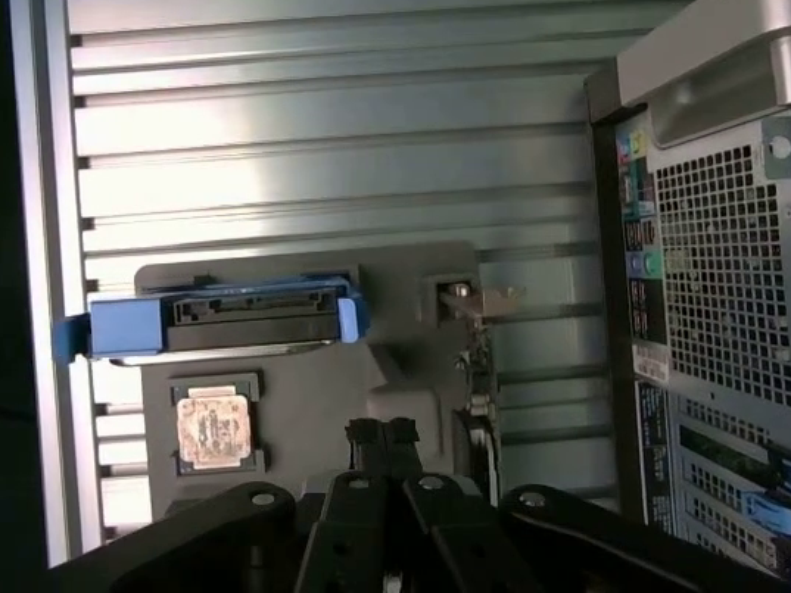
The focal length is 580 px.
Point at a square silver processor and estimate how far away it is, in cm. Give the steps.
Position in the image: (215, 439)
Edge pixels: (212, 388), (216, 469)
Size in pixels = √((216 - 212)² + (469 - 388)²) = 81 px
True size ≈ 4.9 cm
Depth = focal length × true size / size in pixels = 580 × 4.9 / 81 = 35.1 cm
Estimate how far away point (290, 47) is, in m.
0.377
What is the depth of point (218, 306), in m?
0.219
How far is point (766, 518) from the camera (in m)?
0.243
